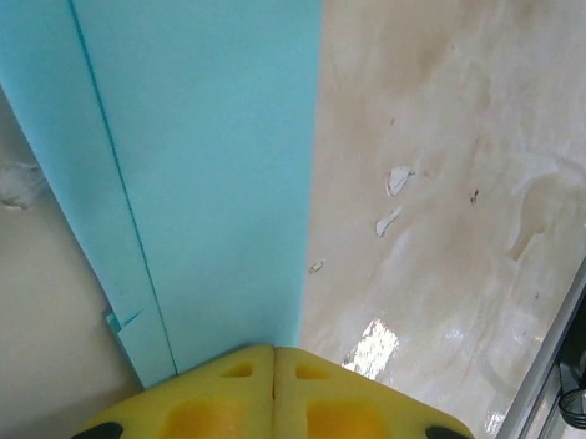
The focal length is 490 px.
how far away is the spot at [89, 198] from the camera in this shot 2.5 in.
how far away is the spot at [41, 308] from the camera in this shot 2.5 in.
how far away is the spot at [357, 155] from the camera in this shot 4.1 in.
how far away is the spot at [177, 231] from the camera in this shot 2.9 in.
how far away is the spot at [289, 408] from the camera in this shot 2.8 in.
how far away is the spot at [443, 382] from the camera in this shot 6.3 in.
